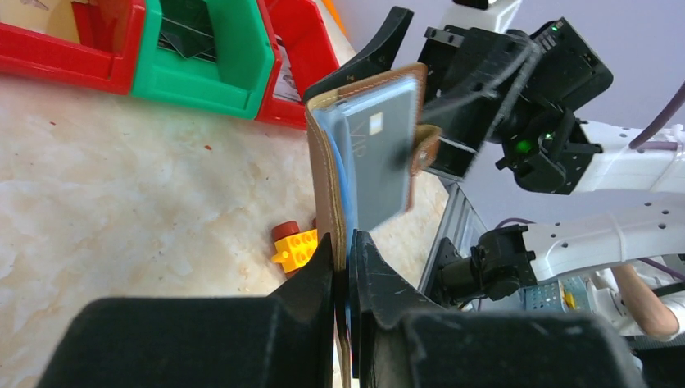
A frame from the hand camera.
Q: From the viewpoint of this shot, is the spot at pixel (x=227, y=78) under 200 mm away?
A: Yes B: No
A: B: No
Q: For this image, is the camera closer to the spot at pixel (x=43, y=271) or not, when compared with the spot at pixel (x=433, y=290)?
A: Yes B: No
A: A: Yes
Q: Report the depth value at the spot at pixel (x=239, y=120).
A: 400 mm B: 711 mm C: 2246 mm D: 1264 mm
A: A: 400 mm
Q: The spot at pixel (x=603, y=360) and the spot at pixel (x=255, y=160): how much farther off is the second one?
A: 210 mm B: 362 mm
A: B: 362 mm
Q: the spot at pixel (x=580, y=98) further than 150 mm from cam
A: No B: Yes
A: B: Yes
